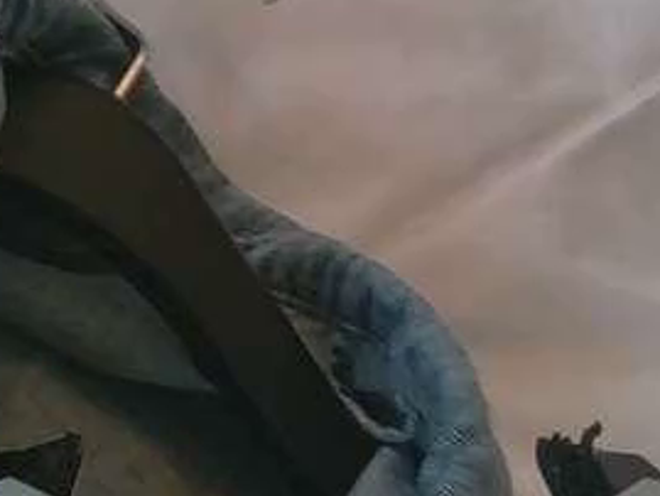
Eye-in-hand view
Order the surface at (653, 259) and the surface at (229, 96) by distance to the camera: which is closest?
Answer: surface at (229, 96)
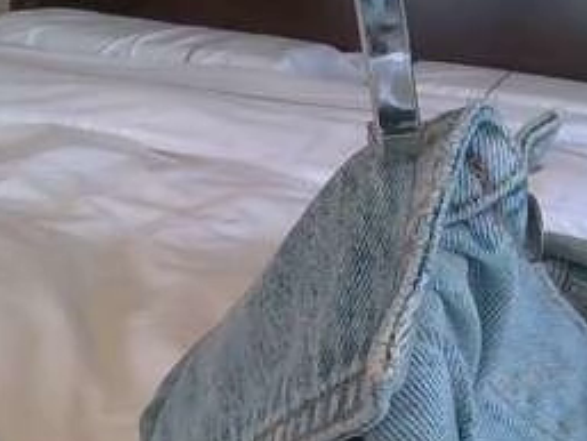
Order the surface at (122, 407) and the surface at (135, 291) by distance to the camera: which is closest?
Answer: surface at (122, 407)
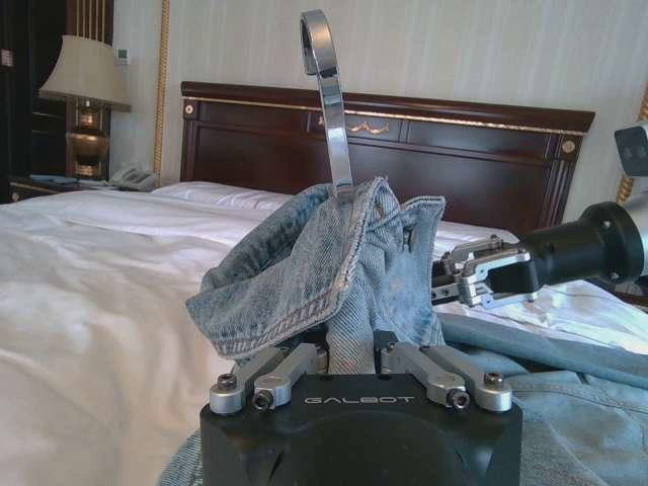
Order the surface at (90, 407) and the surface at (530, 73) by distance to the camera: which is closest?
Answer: surface at (90, 407)
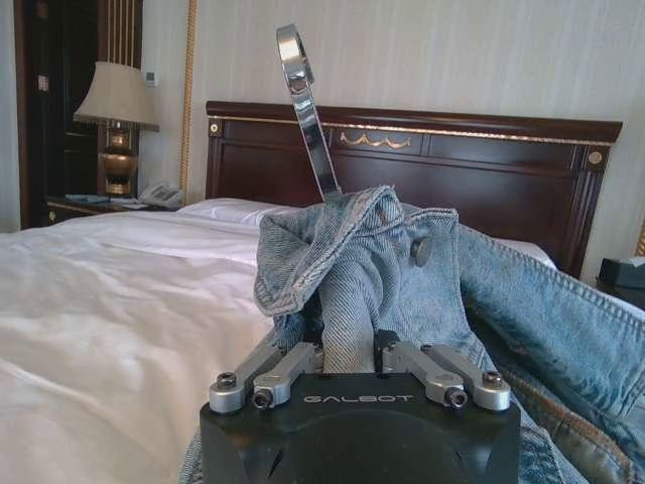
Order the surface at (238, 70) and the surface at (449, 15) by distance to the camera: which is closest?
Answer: surface at (449, 15)
